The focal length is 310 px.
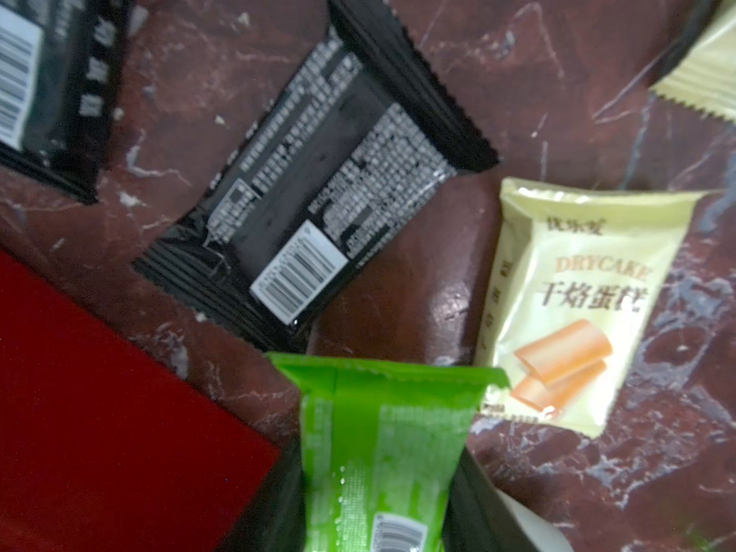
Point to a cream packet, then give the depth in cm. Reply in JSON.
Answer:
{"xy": [573, 306], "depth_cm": 8.8}

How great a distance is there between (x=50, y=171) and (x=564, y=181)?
0.14 m

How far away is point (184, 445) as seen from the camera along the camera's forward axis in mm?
96

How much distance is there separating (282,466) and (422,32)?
0.11 meters

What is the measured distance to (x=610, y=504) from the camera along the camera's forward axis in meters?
0.14

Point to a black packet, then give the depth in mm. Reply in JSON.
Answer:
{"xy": [320, 200], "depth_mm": 79}

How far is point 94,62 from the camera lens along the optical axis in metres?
0.07

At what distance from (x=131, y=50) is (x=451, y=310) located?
114mm

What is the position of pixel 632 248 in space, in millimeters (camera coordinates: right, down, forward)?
(71, -7, 82)

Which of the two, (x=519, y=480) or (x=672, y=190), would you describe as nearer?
(x=672, y=190)

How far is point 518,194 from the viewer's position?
8.1cm

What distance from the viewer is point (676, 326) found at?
0.351 ft

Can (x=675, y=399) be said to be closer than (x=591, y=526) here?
Yes

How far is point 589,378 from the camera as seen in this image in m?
0.10

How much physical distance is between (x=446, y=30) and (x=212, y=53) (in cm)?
6.1

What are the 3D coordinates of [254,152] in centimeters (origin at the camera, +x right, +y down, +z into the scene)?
(-2.8, -2.9, 7.7)

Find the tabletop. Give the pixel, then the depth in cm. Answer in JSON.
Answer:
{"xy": [703, 430], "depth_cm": 12.3}

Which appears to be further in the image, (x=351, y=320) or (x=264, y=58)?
(x=351, y=320)

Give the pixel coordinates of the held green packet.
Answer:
(369, 420)

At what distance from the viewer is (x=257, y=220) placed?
3.21 inches

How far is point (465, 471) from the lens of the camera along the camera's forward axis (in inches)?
3.00
